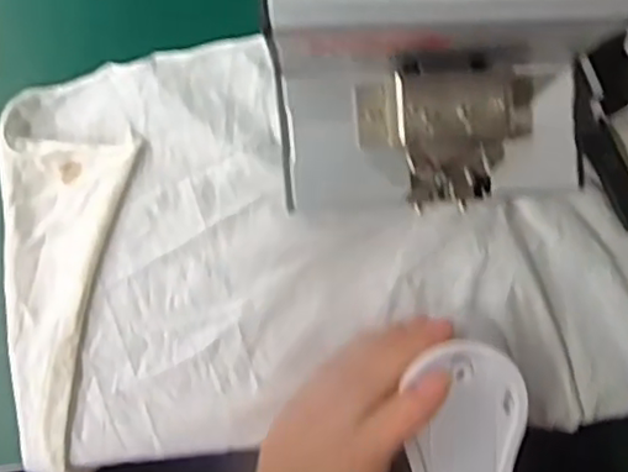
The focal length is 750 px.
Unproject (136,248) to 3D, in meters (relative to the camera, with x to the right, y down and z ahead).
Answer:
(-0.087, 0.007, 0.395)

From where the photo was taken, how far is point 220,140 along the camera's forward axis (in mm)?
389

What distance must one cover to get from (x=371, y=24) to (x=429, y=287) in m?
0.172

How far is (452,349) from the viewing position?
344 millimetres

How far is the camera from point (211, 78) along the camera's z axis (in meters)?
0.391

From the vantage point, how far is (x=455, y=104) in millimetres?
289

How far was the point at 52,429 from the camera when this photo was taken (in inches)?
15.43

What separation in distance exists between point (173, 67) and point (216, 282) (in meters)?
0.107

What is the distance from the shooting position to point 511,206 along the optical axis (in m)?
0.391

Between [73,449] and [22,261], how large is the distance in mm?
97

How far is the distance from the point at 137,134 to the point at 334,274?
11.8 centimetres

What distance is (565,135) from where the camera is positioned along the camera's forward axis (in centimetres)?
31.5

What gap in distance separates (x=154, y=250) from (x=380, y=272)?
0.114m

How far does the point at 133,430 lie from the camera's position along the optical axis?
1.303ft

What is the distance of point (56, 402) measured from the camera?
391 mm

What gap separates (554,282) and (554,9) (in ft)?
0.601

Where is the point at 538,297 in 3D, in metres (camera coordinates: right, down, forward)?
(0.119, 0.032, 0.386)

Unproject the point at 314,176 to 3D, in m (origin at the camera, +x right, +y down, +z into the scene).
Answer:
(0.001, -0.030, 0.393)
